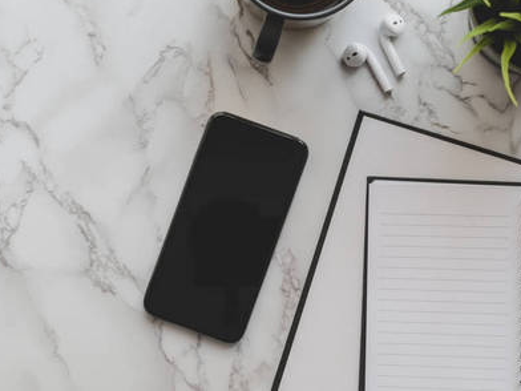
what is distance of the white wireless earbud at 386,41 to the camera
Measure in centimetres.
around 57.4 centimetres

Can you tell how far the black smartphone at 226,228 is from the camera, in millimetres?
around 579 millimetres

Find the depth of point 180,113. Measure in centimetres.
around 57.9 centimetres

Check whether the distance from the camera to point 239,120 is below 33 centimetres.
nope

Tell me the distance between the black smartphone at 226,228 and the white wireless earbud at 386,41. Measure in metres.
around 0.163 metres

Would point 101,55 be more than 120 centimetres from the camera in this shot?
nope

